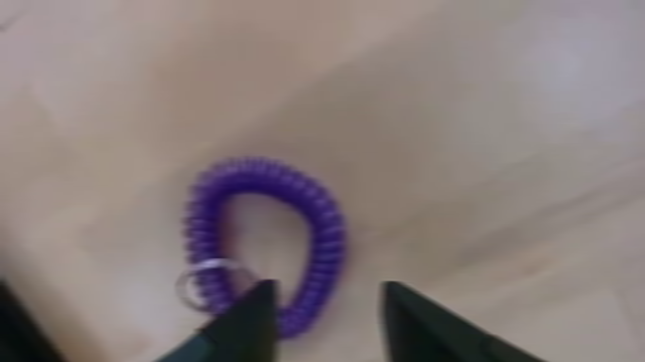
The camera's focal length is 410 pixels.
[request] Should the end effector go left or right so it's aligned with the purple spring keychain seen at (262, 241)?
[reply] left
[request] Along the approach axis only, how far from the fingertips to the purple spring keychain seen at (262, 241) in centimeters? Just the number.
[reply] 2.7
